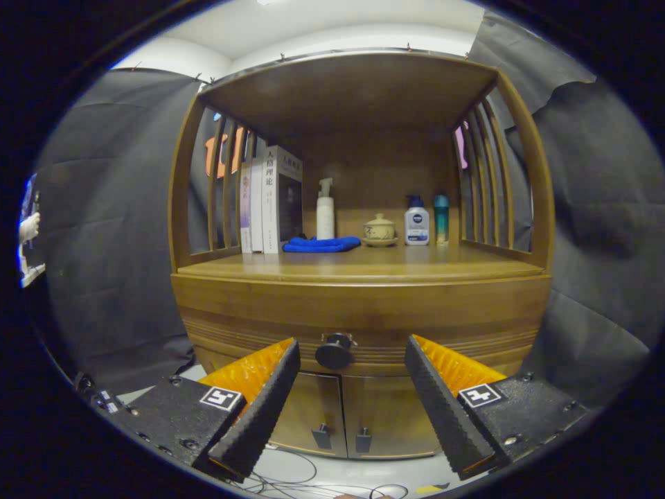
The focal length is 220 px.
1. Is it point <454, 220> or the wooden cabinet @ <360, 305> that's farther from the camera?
Point <454, 220>
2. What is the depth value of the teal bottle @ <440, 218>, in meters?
0.511 meters
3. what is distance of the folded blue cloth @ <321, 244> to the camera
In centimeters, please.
45.5 centimeters
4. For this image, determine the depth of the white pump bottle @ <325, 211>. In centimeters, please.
54.0 centimeters
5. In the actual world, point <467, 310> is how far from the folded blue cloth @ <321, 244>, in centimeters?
31.6 centimeters
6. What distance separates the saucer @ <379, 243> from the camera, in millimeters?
496 millimeters
